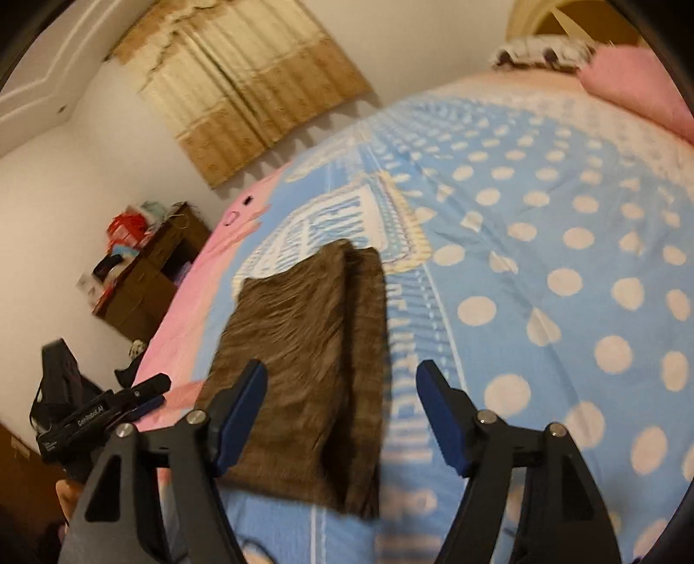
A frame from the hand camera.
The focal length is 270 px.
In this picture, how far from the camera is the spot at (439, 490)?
12.0 cm
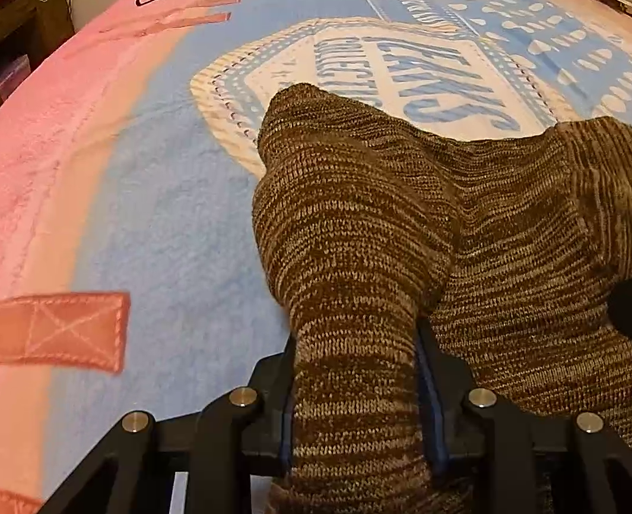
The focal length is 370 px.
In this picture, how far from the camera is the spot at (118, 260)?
18.3 cm
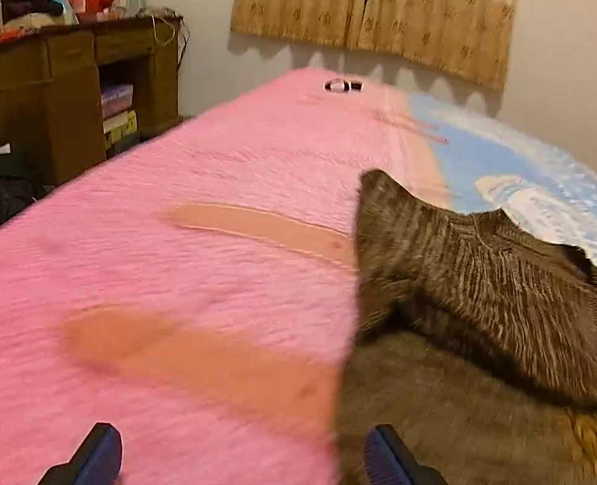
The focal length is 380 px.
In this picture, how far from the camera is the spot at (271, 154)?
38.0 cm
